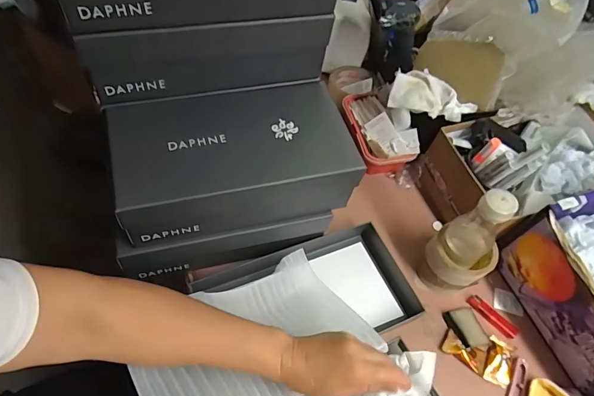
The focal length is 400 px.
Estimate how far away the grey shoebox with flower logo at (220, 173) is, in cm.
53.8
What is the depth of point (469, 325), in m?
0.58
